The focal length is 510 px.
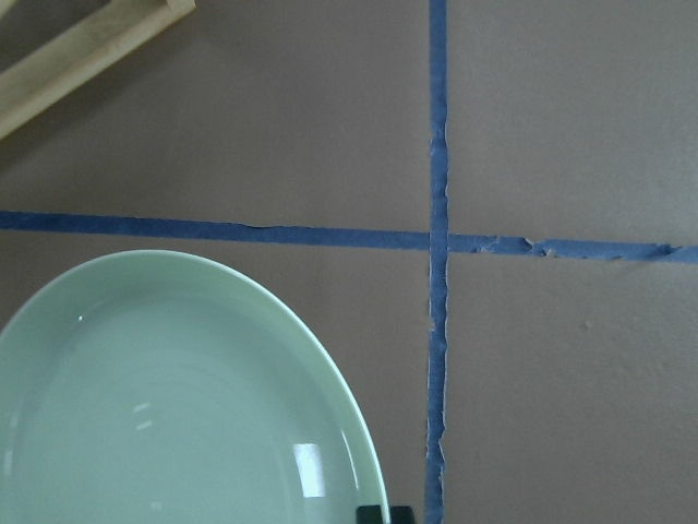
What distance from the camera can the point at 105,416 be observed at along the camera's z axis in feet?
0.693

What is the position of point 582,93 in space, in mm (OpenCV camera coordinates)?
(134, -98, 289)

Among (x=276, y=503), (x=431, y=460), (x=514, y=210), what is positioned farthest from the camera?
(x=514, y=210)

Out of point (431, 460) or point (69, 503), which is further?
point (431, 460)

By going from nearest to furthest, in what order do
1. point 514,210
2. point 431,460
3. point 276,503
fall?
point 276,503 < point 431,460 < point 514,210

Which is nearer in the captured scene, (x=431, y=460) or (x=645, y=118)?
(x=431, y=460)

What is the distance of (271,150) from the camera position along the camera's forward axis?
0.278 meters

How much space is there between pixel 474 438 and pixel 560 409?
0.047 meters

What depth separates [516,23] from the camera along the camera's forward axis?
0.965 feet

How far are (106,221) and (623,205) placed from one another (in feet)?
0.922

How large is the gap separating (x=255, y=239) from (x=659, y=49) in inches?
10.19

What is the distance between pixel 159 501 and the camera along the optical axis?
20.4 cm

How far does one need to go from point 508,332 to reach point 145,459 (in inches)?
7.22

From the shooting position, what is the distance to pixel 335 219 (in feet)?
0.896

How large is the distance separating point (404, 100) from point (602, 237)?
0.435 ft

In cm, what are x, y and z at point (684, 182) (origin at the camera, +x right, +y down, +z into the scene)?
(18.9, -4.6, 28.4)

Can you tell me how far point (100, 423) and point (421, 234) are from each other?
0.176m

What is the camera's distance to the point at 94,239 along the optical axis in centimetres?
26.7

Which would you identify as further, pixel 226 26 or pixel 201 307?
pixel 226 26

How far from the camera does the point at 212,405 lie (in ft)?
0.692

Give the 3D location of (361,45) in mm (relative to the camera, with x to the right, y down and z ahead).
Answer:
(7, -125, 289)

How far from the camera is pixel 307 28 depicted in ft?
0.948

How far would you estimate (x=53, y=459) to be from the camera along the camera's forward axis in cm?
20.9
